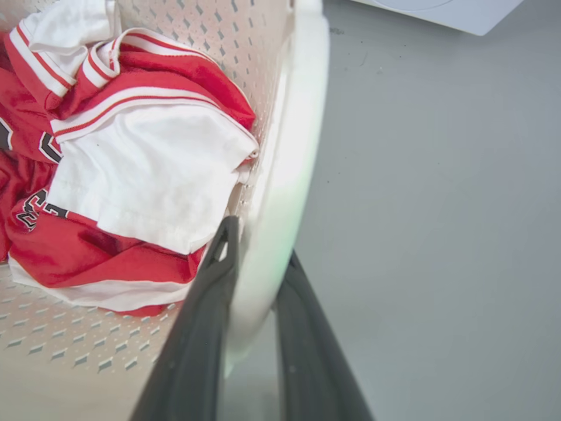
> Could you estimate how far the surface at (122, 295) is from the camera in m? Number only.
0.211
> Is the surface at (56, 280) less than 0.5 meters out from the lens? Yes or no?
yes
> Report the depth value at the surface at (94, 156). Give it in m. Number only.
0.208
